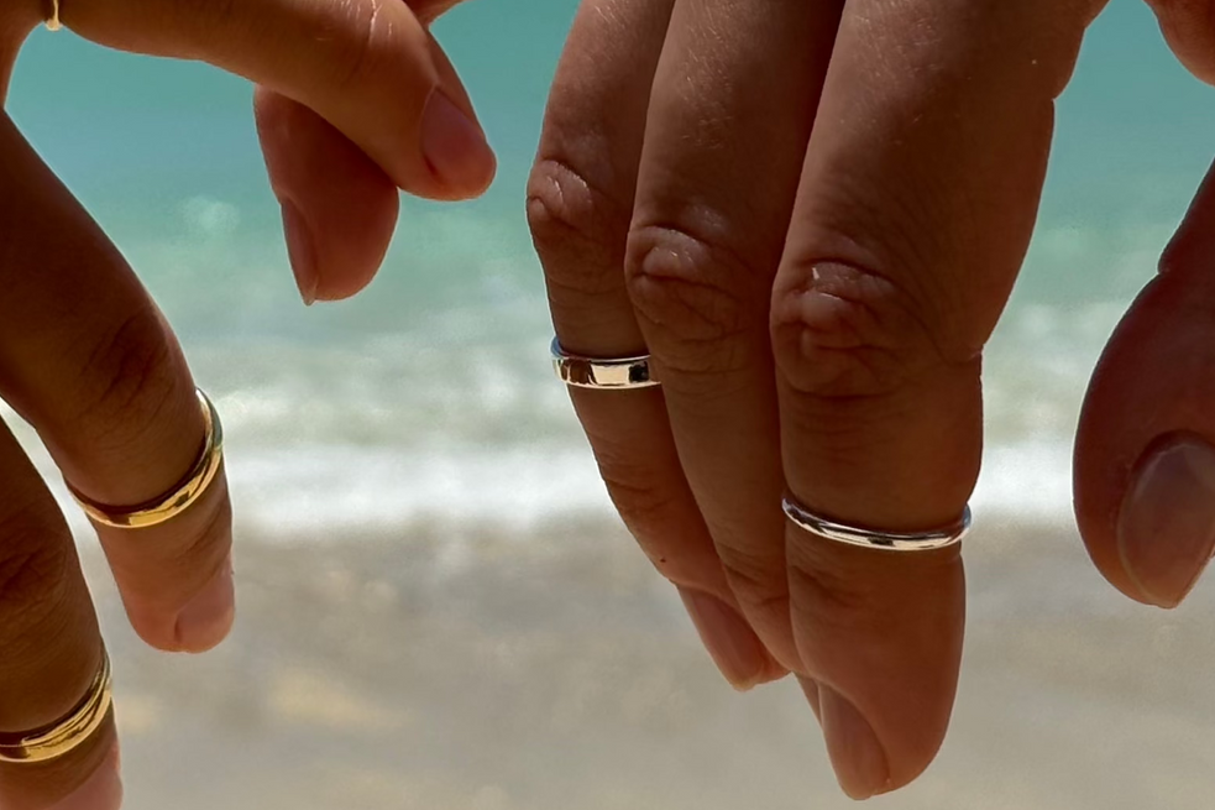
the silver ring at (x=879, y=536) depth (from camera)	256 mm
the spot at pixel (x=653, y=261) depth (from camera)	266 mm
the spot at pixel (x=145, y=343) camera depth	279 mm
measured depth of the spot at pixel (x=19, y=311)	273 mm
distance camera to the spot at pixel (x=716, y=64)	259 mm
